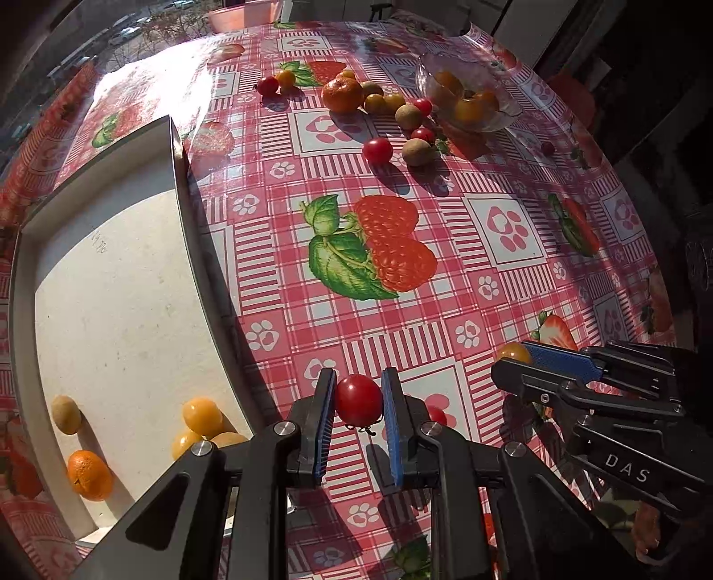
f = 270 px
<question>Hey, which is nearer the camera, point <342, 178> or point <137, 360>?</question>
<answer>point <137, 360></answer>
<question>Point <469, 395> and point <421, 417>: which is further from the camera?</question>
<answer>point <469, 395></answer>
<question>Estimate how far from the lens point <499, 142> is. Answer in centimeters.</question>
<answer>24.7</answer>
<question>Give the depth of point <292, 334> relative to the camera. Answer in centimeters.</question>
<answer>15.5</answer>
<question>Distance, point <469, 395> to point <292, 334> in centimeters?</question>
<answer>11.8</answer>
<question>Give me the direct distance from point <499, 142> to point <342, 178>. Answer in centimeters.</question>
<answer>20.5</answer>
